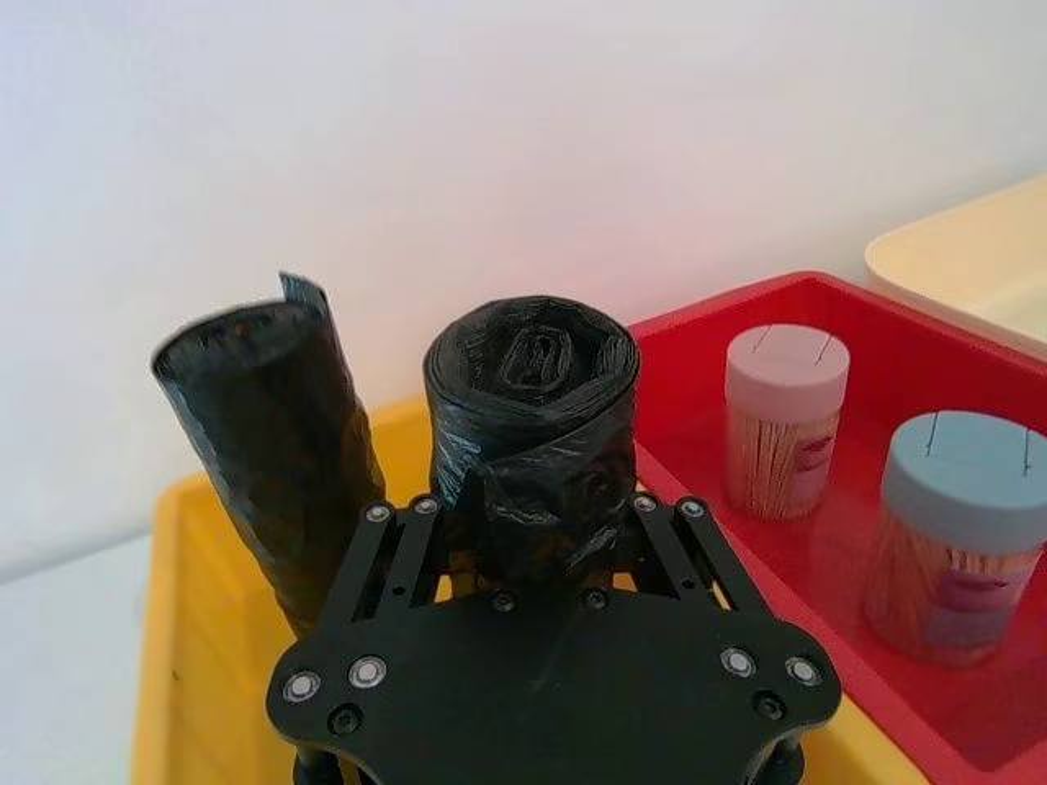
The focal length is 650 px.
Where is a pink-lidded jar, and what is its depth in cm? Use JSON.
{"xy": [787, 368], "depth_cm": 26.7}
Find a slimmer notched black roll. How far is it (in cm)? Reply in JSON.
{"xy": [256, 380], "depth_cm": 16.3}
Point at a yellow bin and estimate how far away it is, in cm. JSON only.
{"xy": [216, 628], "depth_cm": 25.6}
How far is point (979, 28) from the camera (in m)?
0.42
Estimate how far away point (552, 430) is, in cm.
11.8
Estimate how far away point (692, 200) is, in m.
0.40
